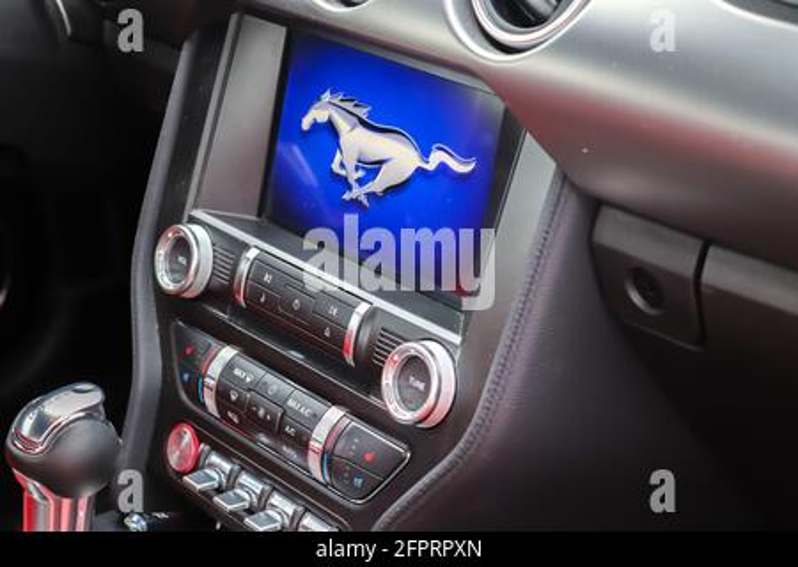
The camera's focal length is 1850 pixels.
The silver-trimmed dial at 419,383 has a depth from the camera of 1083mm.
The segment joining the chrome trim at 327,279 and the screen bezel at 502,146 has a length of 164mm.
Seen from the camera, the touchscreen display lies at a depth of 1122mm.
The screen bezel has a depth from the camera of 1056mm.
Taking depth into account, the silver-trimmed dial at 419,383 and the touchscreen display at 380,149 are 147mm apart.
